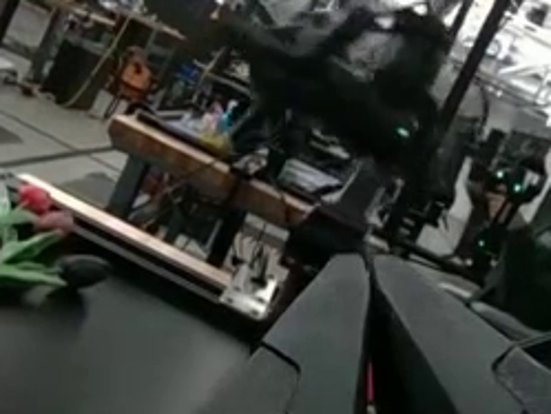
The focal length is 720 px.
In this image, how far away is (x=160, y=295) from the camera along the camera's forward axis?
2.532 feet

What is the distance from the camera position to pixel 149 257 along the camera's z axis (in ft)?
2.733

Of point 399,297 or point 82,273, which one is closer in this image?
point 399,297

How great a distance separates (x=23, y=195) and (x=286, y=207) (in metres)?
1.023

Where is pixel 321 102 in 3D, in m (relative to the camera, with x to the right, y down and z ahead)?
(0.040, -0.088, 0.602)

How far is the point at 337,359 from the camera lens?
0.236 ft

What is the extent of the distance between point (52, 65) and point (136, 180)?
13.433 ft

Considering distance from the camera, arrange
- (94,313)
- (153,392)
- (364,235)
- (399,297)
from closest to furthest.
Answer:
(399,297) < (153,392) < (94,313) < (364,235)

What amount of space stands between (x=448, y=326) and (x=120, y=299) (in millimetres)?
662

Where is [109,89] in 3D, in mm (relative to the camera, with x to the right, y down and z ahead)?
(-1280, -911, 5572)

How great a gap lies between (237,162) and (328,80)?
1.306m

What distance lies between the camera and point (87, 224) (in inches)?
32.90

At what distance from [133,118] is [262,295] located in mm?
1151

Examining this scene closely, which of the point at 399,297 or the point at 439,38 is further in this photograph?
the point at 439,38

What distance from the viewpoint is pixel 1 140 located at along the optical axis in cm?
430.7

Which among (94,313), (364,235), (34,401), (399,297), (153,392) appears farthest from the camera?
(364,235)

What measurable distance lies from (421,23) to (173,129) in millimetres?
1424

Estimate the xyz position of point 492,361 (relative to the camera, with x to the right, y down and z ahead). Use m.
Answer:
(0.022, 0.015, 0.071)

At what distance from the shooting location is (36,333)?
0.580m

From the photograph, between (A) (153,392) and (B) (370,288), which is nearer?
(B) (370,288)

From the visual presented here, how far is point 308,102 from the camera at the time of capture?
601mm

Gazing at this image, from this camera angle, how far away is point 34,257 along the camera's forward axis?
695 millimetres

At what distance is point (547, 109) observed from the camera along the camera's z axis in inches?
190.24
